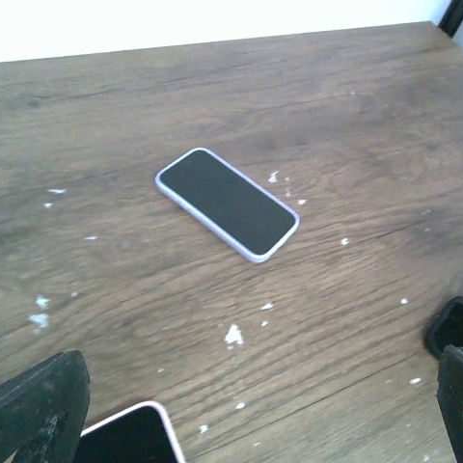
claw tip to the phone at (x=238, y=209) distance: 30.9 centimetres
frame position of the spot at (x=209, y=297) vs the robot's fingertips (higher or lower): higher
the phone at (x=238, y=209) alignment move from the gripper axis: 2.4 centimetres to the left, 7.2 centimetres down
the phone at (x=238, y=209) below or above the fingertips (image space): above
